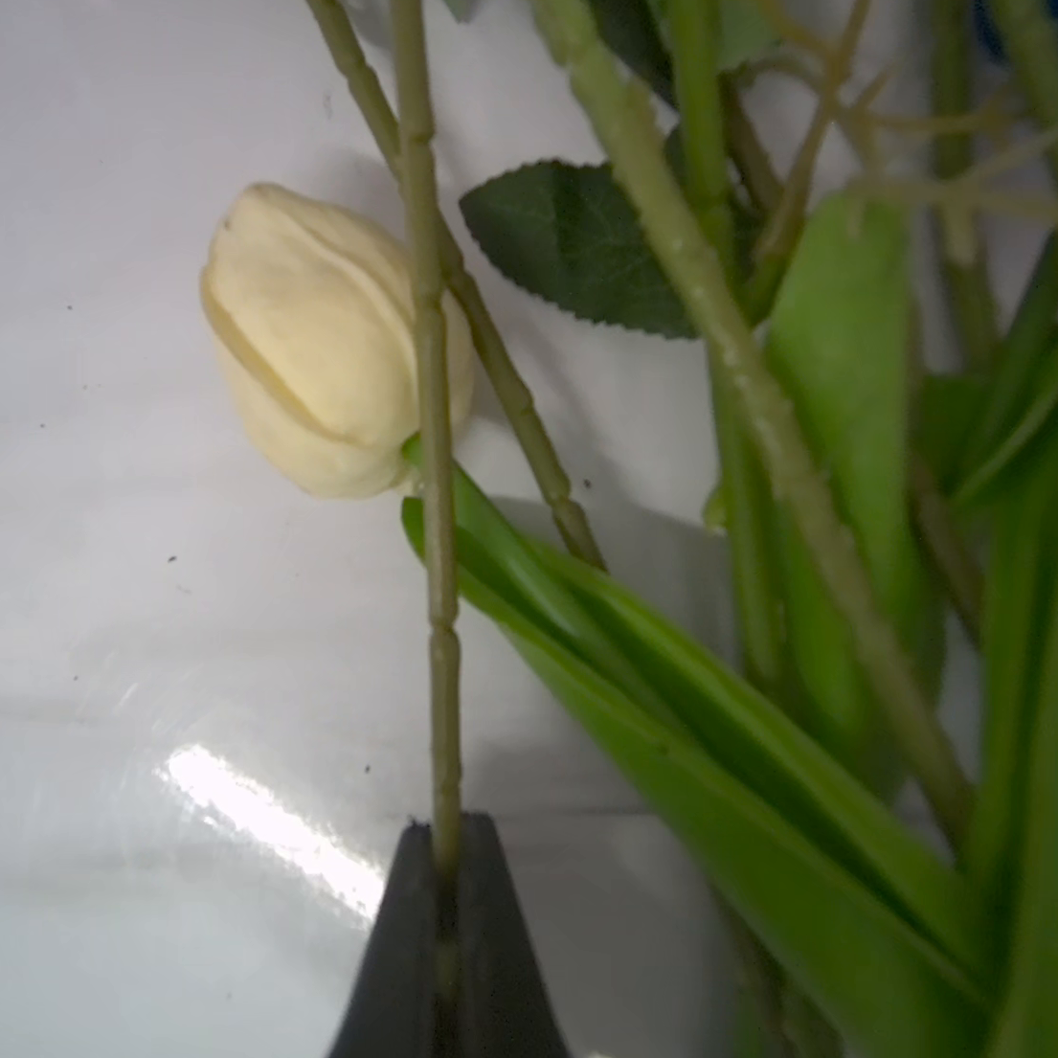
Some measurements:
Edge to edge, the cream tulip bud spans 2.6 cm.
